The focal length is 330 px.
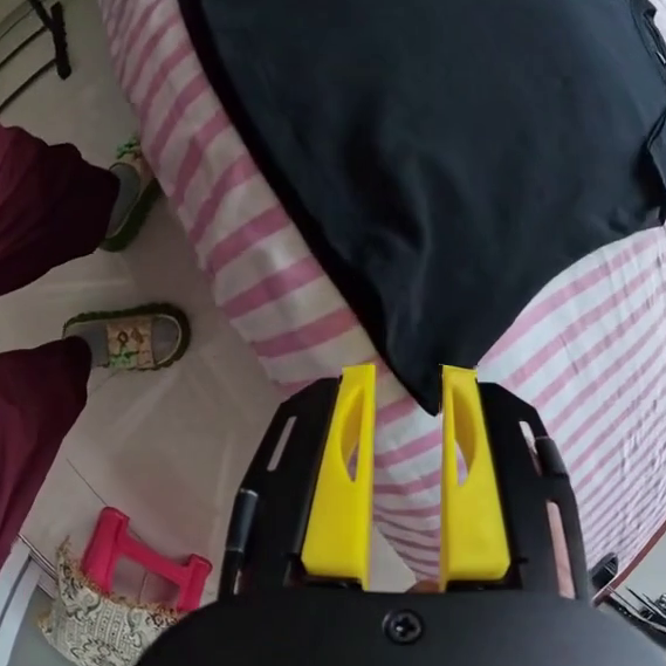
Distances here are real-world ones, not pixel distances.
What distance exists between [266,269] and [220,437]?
0.712 meters

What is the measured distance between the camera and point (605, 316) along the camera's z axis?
25.0 cm

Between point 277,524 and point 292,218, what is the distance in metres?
0.157

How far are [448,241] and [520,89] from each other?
158 mm

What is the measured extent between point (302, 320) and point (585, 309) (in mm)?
253

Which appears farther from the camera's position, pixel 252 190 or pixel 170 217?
pixel 170 217

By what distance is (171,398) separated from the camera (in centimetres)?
75.8

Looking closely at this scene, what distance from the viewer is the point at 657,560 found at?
23.75 inches

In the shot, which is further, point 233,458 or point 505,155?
point 233,458

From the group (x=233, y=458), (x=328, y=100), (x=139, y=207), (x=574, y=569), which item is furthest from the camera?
(x=233, y=458)

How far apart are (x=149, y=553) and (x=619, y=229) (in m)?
1.248

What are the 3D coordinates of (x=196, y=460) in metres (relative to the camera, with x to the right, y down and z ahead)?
(-0.369, 0.315, 0.793)

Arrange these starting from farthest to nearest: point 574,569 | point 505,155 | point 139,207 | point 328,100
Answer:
point 139,207 → point 505,155 → point 328,100 → point 574,569

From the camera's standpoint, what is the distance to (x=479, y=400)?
91 millimetres

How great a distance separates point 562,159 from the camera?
21.5cm

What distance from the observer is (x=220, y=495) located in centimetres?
82.0

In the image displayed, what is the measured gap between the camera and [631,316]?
25.7 cm

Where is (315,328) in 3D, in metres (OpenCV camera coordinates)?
(-0.011, -0.003, 0.200)

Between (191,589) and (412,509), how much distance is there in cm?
93.0

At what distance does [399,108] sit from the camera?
7.18 inches

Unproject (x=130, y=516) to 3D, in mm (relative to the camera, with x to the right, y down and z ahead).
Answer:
(-613, 489, 775)

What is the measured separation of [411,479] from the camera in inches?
8.96

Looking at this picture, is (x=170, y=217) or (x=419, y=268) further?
(x=170, y=217)
